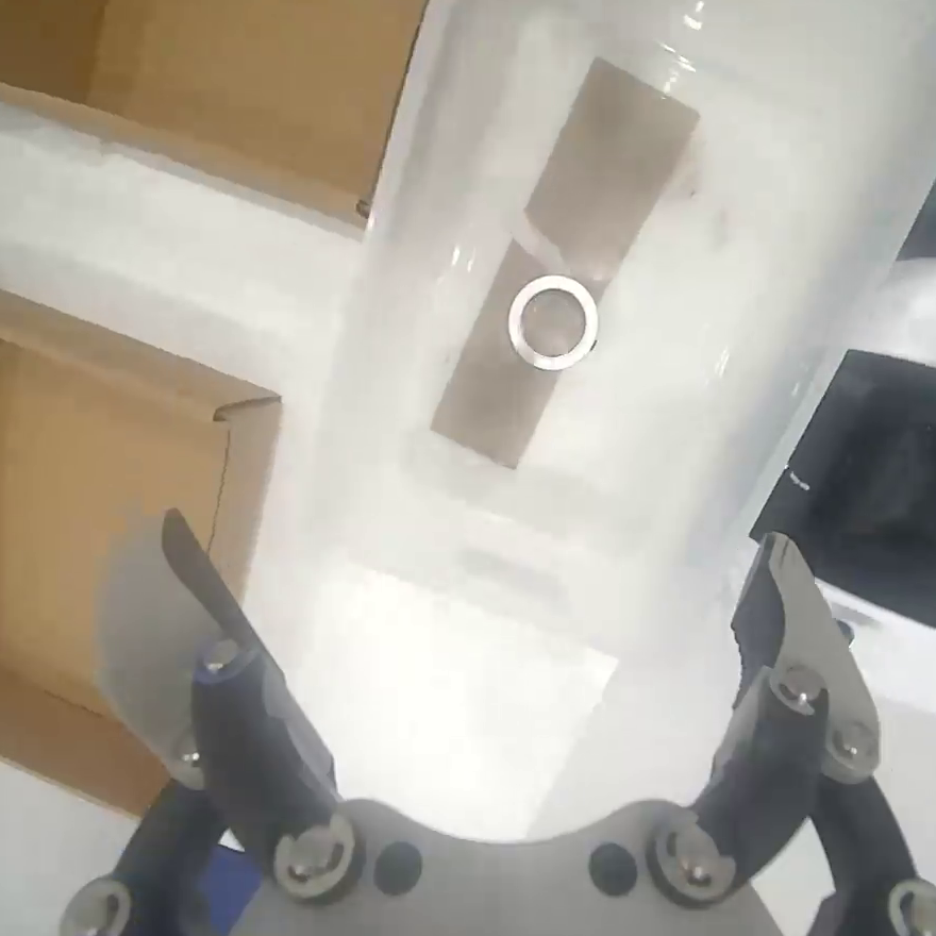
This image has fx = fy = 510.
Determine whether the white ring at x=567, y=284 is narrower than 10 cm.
yep
